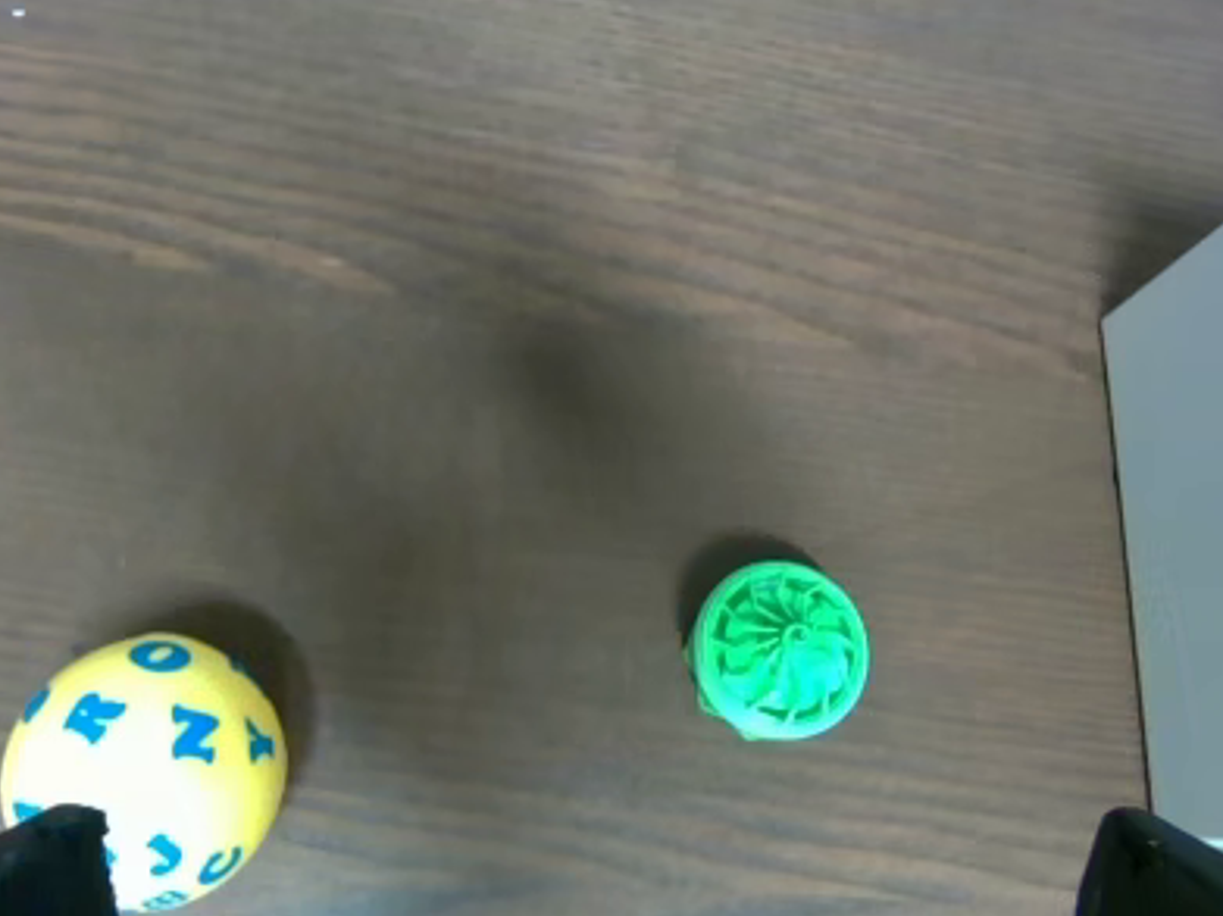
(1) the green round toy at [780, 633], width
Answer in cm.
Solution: 5 cm.
